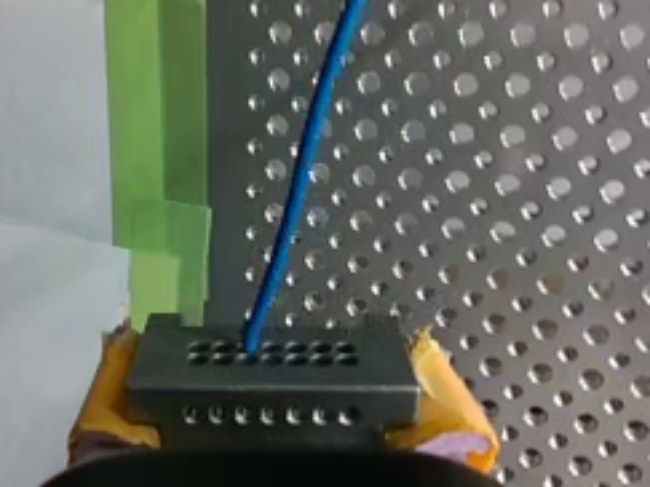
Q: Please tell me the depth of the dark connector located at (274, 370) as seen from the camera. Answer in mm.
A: 110 mm
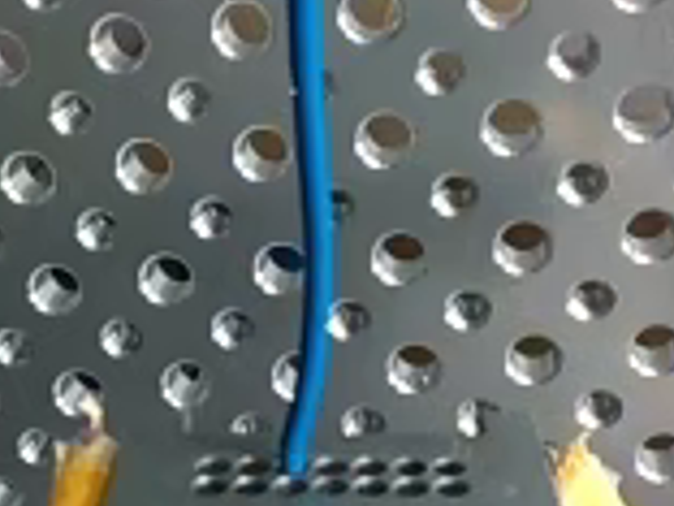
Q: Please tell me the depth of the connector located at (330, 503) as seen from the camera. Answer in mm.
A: 108 mm
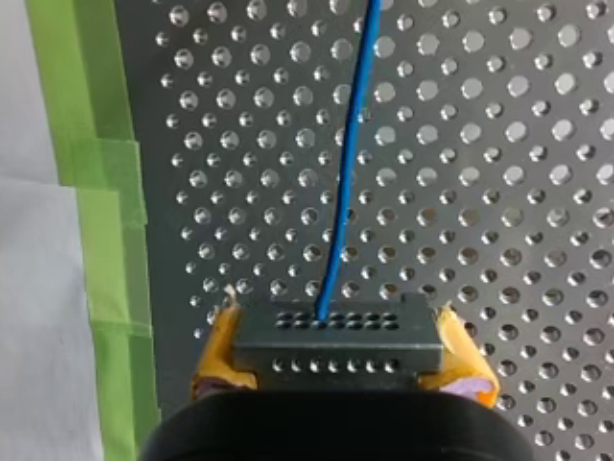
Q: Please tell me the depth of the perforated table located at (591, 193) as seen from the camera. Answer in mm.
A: 262 mm
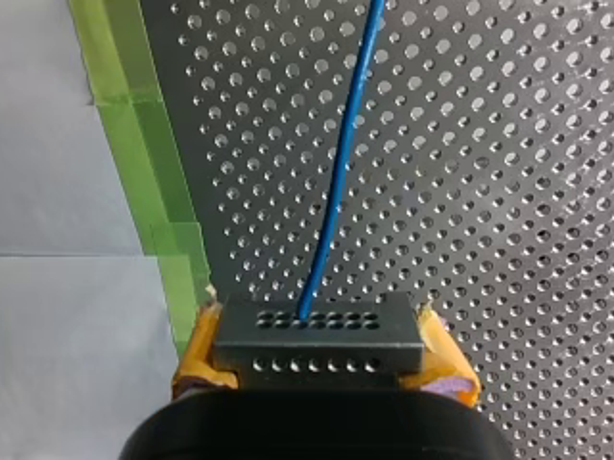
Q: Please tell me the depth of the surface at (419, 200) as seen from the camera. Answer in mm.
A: 419 mm
